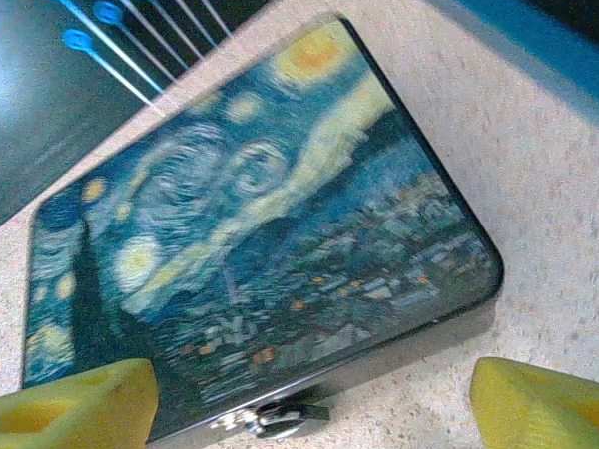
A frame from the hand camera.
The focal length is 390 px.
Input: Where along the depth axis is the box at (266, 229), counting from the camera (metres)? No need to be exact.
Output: Roughly 0.18 m
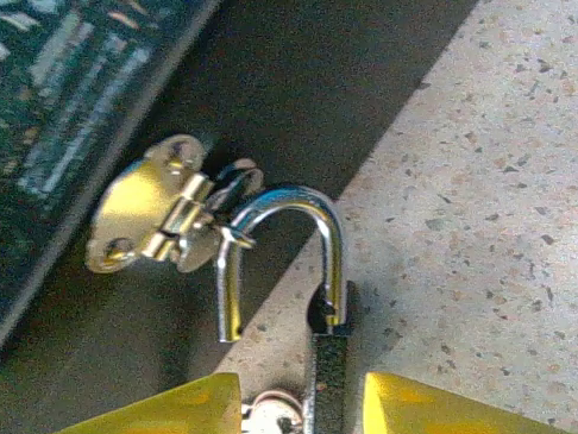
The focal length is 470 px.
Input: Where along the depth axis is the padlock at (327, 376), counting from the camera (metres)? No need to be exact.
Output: Roughly 0.11 m
